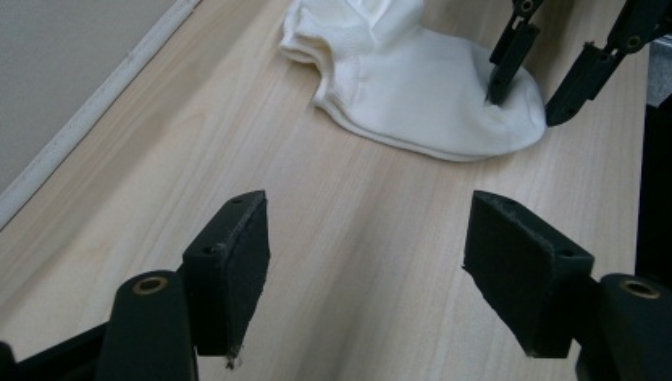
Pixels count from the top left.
What is the range offset of the sock @ (415,78) behind the point at (244,233)? Measure in inches.
5.1 inches.

Would you say the point at (310,368) sits under 9 inches away from the camera? Answer yes or no.
Yes.

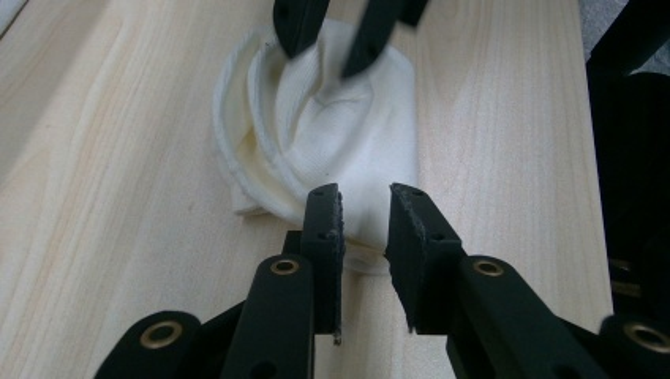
What is the range offset of the point at (503,120) behind the point at (71,340)? Measure in inches.
1.5 inches.

Would you say the folded white cloth @ (340,133) sits under 9 inches away from the camera? Answer yes or no.
Yes.

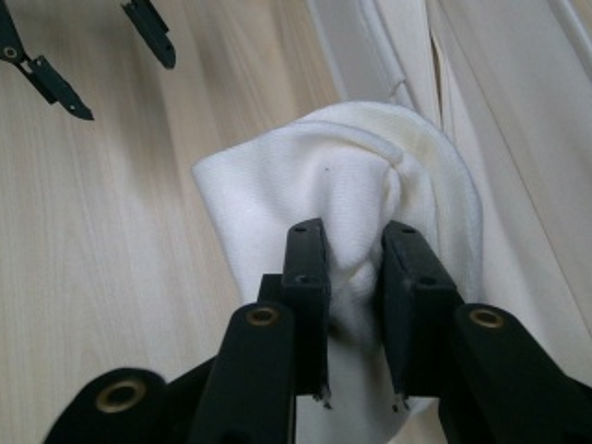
What is the range offset of the point at (478,160) behind the point at (361,41)? Measure in inches.
2.0 inches.

Would you say the point at (12,330) sits under 4.3 inches away from the camera? Answer yes or no.
No.

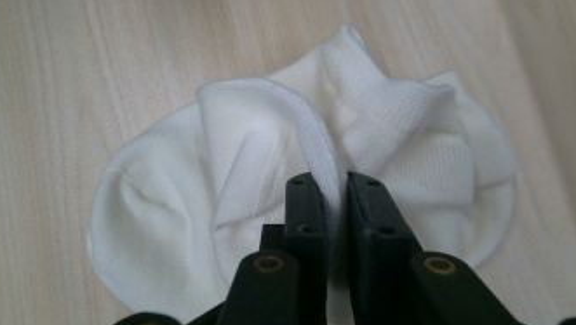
Would you say the sock @ (187,219) sits under 10 inches away from the camera? Answer yes or no.
Yes.

